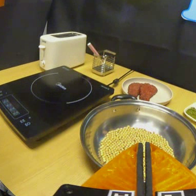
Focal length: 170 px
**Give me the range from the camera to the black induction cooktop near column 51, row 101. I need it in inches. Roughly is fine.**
18 in.

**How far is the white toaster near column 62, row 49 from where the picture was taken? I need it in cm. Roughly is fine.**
69 cm.

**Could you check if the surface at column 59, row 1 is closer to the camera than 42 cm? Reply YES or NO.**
NO.

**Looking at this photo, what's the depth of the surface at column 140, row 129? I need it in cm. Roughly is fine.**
44 cm.

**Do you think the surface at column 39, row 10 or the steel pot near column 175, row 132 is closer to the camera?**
The steel pot near column 175, row 132.

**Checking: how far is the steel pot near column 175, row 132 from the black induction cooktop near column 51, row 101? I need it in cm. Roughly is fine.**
35 cm.

